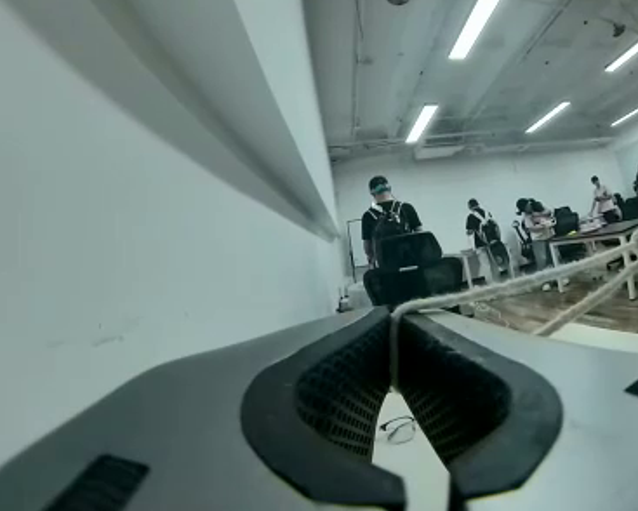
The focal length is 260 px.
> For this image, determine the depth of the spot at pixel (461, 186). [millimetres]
4540 millimetres
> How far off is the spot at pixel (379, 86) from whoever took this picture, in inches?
119.5 inches
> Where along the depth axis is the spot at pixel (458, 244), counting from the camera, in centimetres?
472.6 centimetres
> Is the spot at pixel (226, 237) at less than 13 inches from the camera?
no
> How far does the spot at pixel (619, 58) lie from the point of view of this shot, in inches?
52.6 inches
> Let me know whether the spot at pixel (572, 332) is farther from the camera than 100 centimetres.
no
